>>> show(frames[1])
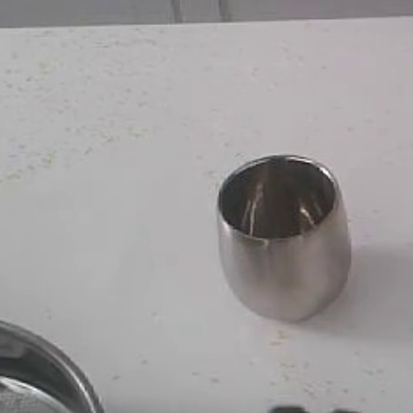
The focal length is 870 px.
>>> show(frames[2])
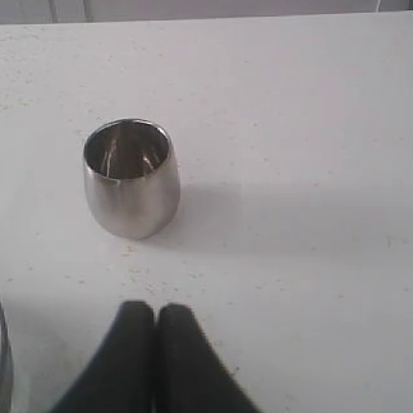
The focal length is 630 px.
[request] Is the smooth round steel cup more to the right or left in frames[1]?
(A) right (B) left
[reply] A
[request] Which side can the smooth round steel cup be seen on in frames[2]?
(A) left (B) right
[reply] A
